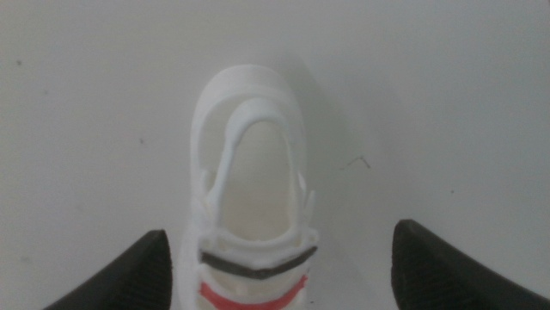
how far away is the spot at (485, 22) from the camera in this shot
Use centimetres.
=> 18.3 cm
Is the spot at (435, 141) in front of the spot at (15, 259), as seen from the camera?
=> no
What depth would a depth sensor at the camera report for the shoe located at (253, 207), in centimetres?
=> 16.2 cm
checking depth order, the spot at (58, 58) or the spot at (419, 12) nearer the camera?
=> the spot at (58, 58)
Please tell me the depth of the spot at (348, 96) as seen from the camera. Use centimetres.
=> 17.6 cm
